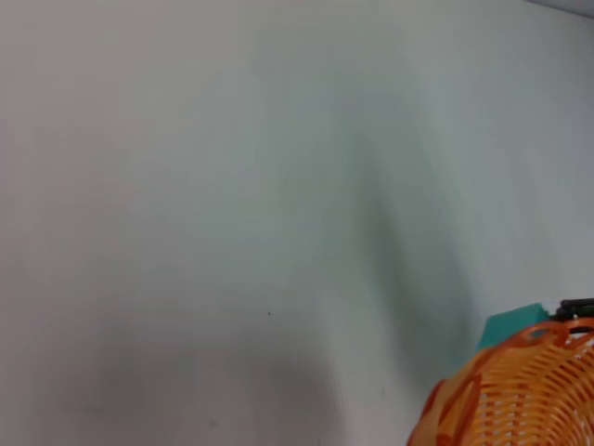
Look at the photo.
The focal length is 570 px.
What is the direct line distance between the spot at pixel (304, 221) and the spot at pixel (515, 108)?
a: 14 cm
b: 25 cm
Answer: b: 25 cm
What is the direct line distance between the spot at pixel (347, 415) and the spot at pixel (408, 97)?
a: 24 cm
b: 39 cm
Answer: a: 24 cm
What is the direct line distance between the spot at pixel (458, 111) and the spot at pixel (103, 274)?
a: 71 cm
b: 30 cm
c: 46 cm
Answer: b: 30 cm
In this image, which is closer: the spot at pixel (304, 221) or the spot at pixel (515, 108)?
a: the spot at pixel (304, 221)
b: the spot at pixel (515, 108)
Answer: a: the spot at pixel (304, 221)
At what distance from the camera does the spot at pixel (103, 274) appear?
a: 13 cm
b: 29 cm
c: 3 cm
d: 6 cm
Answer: b: 29 cm
